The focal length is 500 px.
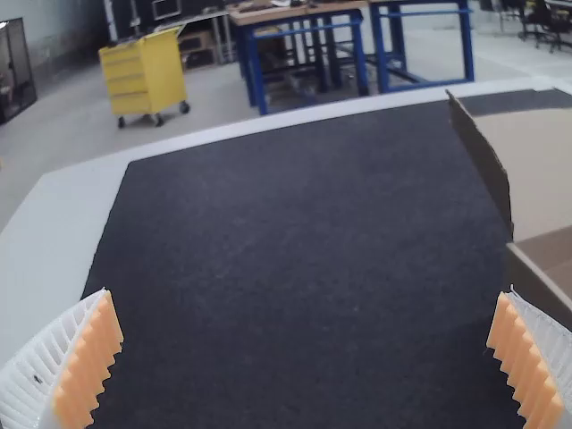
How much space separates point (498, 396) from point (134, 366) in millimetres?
307

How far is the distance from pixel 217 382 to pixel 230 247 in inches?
8.77

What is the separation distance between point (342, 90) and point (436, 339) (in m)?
4.142

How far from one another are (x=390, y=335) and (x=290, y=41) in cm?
534.6

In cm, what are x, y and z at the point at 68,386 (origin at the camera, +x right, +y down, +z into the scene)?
(-5.5, 3.7, 9.4)

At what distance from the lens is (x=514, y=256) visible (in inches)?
12.74

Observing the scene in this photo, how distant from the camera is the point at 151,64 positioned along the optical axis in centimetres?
425.8

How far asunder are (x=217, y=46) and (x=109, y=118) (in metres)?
2.679

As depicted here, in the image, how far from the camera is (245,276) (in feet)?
1.678

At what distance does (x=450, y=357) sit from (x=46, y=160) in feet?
15.585

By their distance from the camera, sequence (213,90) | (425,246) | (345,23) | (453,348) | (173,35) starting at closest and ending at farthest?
1. (453,348)
2. (425,246)
3. (345,23)
4. (173,35)
5. (213,90)

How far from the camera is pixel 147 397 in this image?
0.365 metres

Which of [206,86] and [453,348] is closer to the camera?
[453,348]

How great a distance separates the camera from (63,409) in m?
0.089

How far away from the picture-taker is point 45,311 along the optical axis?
0.494 metres

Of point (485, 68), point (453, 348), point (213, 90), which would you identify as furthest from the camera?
point (213, 90)

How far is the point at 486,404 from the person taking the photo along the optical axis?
0.311 metres

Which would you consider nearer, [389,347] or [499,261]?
[389,347]

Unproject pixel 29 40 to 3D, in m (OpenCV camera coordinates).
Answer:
(-4.969, -3.253, 6.785)

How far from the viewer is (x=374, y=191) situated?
0.651 m

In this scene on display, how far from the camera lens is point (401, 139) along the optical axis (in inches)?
32.30

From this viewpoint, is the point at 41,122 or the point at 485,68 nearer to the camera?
the point at 485,68

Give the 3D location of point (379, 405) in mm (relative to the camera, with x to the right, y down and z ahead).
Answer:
(51, 131, 332)
